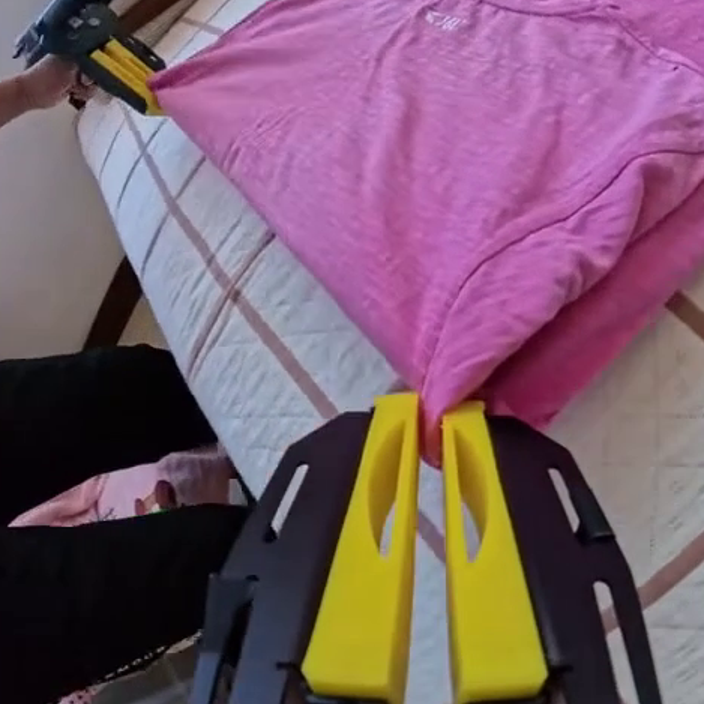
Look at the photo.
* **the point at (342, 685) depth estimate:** 5.1 cm
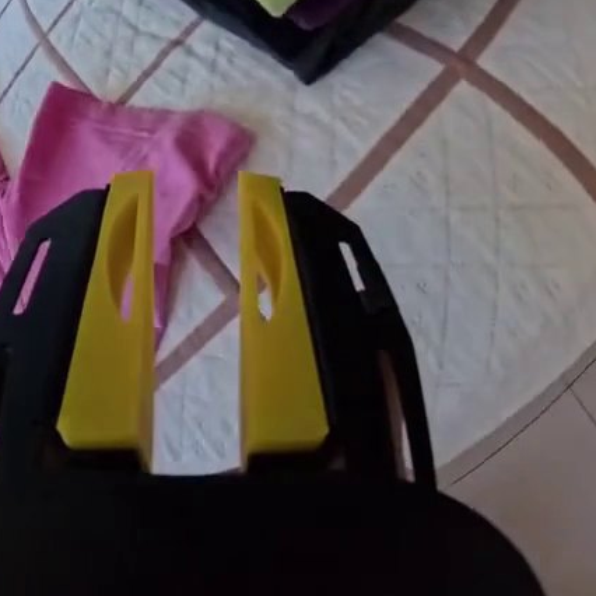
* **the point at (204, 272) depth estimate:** 23.4 cm
